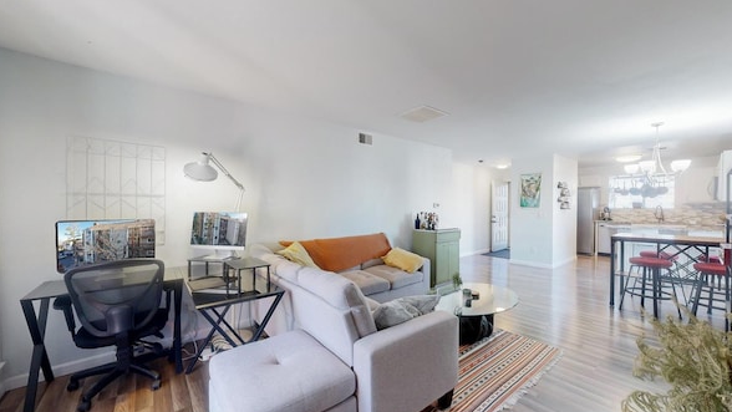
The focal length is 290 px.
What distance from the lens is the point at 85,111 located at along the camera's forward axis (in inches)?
94.8

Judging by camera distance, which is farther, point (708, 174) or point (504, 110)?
point (708, 174)

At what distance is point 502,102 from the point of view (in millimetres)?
2996

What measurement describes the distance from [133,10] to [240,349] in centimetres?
204

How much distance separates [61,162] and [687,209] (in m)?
10.0

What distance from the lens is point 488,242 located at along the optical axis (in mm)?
7921

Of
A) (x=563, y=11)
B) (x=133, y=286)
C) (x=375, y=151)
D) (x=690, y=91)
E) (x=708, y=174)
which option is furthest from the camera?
(x=708, y=174)

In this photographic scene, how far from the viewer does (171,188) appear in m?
2.77

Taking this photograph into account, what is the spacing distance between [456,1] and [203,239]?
2672mm

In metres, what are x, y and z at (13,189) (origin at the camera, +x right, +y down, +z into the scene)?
(-2.53, -0.11, 2.16)

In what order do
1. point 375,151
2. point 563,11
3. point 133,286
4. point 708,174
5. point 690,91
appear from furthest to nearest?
1. point 708,174
2. point 375,151
3. point 690,91
4. point 133,286
5. point 563,11

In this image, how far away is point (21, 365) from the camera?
215 centimetres

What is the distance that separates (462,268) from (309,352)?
484cm

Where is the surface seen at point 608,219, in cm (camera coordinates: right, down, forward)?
(604, 35, 705)

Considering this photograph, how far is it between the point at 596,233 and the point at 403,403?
783 cm

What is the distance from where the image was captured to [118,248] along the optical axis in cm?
227

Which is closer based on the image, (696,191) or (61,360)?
(61,360)

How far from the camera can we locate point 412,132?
171 inches

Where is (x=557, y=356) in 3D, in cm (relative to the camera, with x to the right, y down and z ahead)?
(164, 129, 240)

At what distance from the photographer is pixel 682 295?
12.8 ft

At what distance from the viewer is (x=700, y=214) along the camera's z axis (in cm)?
587

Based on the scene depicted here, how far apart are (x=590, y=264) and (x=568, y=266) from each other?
27.7 inches

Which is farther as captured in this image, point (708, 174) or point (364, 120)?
point (708, 174)
